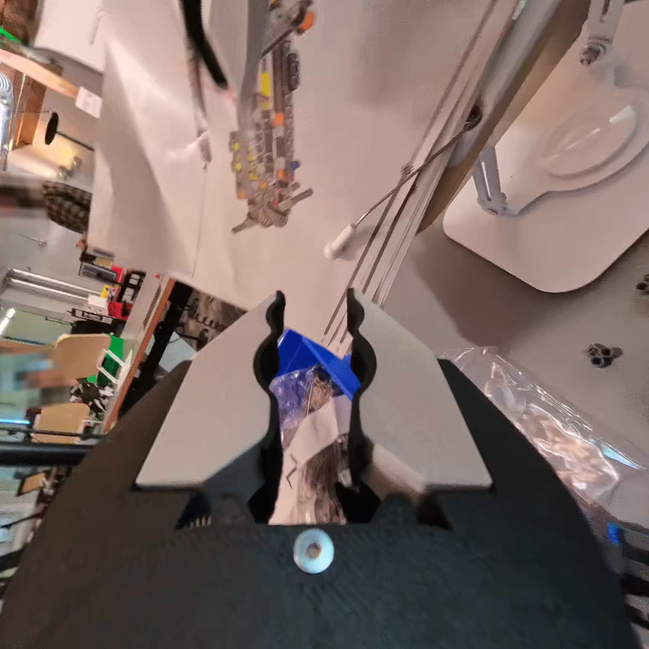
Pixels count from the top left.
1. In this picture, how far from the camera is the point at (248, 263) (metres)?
0.221 metres.
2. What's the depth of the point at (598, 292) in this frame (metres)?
0.245 metres.
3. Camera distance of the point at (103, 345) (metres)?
1.731 metres.
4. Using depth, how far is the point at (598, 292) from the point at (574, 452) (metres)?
0.118 metres.
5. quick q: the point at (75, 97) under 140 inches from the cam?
No.
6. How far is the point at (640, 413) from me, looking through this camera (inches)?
8.3 inches.
